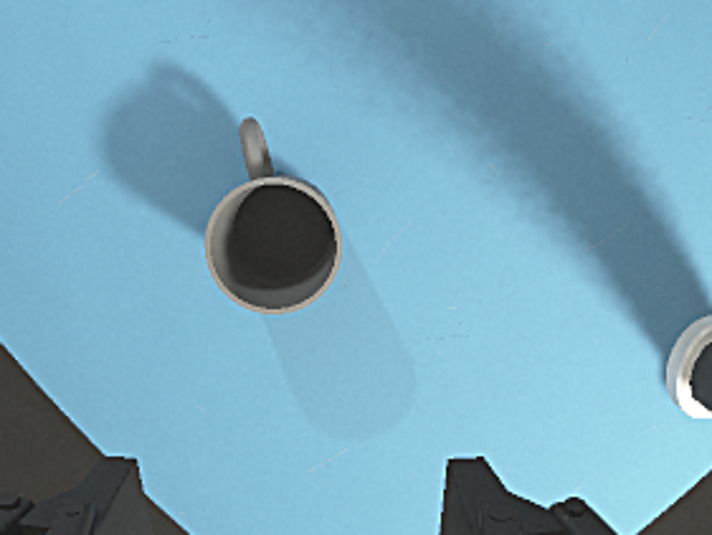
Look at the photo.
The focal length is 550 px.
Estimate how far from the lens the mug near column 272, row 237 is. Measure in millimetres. 364 millimetres
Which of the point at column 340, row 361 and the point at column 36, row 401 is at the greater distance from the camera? The point at column 36, row 401
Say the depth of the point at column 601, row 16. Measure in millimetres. 355 millimetres
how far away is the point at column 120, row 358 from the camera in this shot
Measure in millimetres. 376 millimetres
